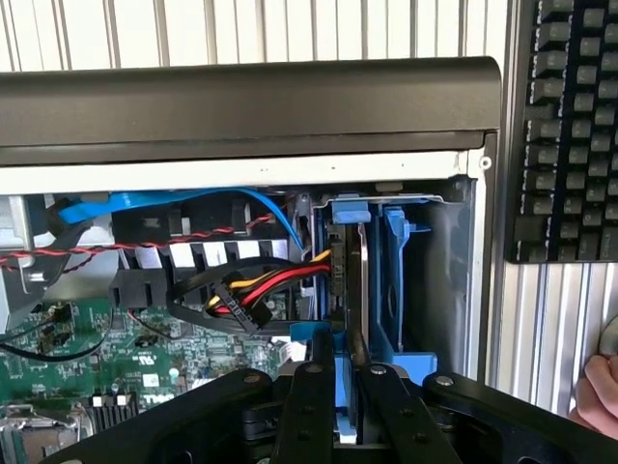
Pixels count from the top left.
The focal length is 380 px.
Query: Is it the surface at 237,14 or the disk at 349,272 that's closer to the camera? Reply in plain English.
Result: The nearer one is the disk at 349,272.
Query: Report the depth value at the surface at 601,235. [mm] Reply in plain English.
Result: Depth: 298 millimeters.
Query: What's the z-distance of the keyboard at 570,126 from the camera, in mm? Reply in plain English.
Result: Around 282 millimeters.
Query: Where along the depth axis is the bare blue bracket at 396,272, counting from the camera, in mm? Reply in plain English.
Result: Depth: 204 millimeters.
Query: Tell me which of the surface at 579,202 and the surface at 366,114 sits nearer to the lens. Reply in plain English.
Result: It looks like the surface at 366,114 is nearer.
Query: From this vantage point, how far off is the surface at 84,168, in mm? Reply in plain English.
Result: That's 151 millimeters.
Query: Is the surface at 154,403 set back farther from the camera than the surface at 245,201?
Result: Yes
